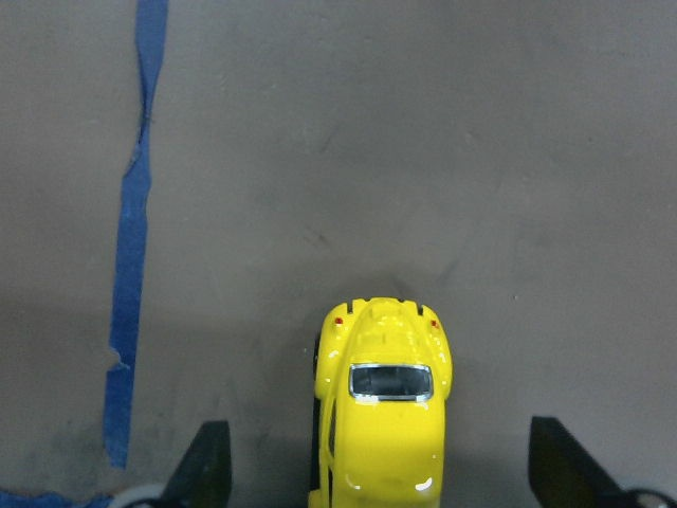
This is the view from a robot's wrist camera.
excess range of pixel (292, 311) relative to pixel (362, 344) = 25 millimetres
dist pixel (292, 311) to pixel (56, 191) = 93 millimetres
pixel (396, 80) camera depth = 172 millimetres
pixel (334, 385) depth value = 156 millimetres
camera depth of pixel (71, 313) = 178 millimetres
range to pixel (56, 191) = 171 millimetres
